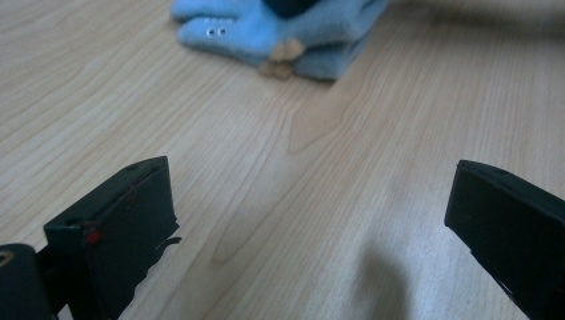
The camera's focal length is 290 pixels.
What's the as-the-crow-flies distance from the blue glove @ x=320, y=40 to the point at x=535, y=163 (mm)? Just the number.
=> 121
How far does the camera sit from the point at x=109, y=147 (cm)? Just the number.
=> 13.4
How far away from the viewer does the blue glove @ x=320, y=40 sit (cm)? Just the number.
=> 14.3
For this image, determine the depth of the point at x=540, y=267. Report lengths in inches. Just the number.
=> 2.4
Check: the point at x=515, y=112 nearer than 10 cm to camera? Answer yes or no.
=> no
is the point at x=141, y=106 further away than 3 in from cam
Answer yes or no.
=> yes
